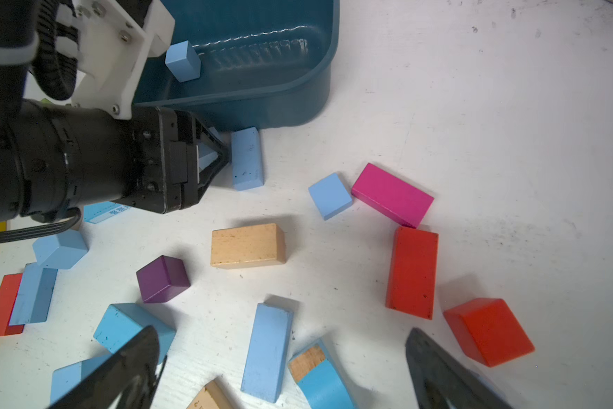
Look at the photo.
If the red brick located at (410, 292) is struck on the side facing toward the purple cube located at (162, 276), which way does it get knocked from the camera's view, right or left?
right
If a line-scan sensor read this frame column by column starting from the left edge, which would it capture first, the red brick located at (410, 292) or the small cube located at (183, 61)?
the small cube
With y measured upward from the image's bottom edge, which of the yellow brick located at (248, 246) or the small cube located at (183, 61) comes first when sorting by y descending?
the small cube
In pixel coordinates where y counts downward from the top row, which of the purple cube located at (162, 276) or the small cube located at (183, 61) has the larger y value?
the purple cube
